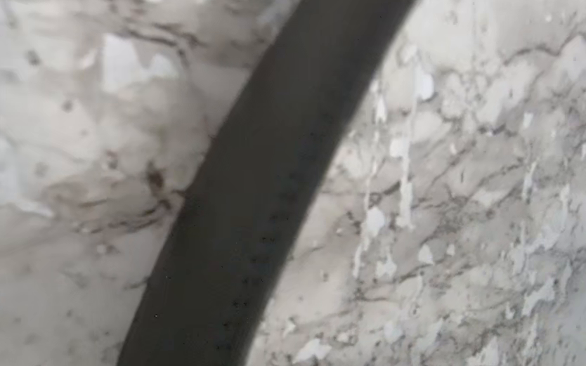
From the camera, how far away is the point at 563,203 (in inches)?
9.28

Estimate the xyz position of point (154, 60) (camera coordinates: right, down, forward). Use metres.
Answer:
(-0.028, -0.023, 0.098)

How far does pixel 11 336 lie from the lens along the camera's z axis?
0.247 ft

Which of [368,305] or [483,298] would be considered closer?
[368,305]

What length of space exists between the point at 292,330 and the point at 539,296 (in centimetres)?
14.0

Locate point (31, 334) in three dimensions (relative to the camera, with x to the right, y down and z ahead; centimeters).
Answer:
(-4.9, 2.6, 7.8)

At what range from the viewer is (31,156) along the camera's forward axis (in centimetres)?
7.9

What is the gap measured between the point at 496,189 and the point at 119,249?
0.478 feet

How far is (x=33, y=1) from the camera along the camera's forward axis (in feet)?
0.26

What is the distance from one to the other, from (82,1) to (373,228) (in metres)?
0.10

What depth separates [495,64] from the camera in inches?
7.37

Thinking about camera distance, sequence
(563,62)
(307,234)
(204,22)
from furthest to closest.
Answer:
(563,62)
(307,234)
(204,22)

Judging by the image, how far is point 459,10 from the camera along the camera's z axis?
0.561ft

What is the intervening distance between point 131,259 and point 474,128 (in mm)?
128

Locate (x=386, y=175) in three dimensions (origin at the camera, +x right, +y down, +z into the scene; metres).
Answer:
(0.025, -0.001, 0.153)

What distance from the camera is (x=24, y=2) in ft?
0.26

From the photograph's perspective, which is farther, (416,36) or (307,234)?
(416,36)

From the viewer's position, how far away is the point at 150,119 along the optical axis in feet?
0.32

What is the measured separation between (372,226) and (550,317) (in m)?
0.13

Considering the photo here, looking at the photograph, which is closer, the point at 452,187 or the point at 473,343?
the point at 452,187

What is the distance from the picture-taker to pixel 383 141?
0.15 metres

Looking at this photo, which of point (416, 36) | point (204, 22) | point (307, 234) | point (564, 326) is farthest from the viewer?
point (564, 326)
